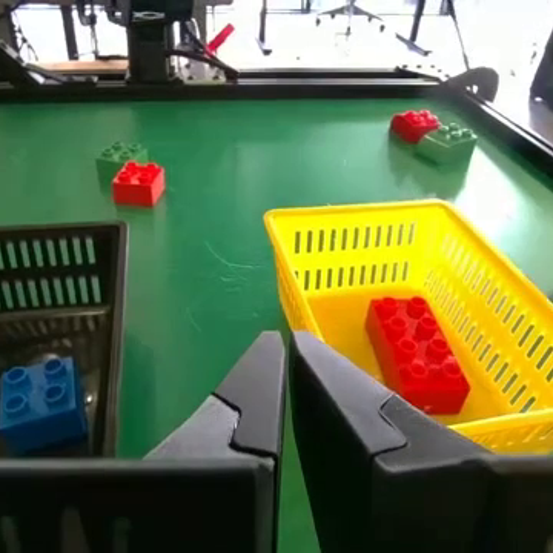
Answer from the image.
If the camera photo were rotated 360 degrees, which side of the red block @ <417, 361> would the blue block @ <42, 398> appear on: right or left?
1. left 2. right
1
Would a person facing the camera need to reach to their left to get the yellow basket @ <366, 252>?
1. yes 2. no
1
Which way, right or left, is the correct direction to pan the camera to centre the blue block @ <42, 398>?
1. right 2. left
2
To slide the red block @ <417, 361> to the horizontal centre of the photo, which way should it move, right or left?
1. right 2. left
2
